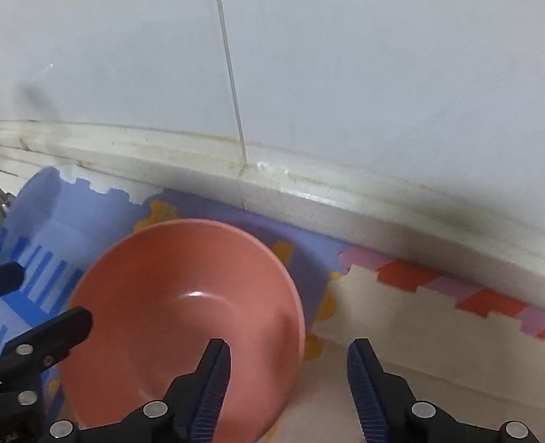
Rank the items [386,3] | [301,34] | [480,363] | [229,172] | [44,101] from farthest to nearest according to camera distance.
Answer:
1. [44,101]
2. [229,172]
3. [480,363]
4. [301,34]
5. [386,3]

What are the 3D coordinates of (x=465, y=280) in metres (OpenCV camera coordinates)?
(0.123, 0.035, 0.182)

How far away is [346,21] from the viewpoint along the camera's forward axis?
0.399 ft

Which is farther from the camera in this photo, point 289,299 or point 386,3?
point 289,299

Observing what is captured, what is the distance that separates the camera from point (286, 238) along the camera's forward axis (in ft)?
0.712

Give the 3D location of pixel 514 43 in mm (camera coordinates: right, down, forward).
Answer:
(94, -76, 92)

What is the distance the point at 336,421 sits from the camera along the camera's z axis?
0.502 ft

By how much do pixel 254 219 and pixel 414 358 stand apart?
13.7 centimetres

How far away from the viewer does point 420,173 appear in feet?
0.547

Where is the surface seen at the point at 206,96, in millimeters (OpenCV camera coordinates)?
(-40, -76, 187)

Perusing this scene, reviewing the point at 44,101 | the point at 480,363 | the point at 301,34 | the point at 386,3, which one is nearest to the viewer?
the point at 386,3

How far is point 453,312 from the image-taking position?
0.571 feet

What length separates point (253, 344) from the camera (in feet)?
0.551

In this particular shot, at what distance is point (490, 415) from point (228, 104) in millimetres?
243

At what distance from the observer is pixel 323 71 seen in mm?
146

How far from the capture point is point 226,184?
0.223 metres

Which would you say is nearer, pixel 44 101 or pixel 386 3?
pixel 386 3

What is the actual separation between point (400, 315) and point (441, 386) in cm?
5.0

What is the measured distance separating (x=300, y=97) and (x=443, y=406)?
188 millimetres

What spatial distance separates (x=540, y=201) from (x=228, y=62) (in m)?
0.186

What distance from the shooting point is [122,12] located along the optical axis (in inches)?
6.03

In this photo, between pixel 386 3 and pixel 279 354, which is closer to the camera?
pixel 386 3

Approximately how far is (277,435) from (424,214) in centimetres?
15.2
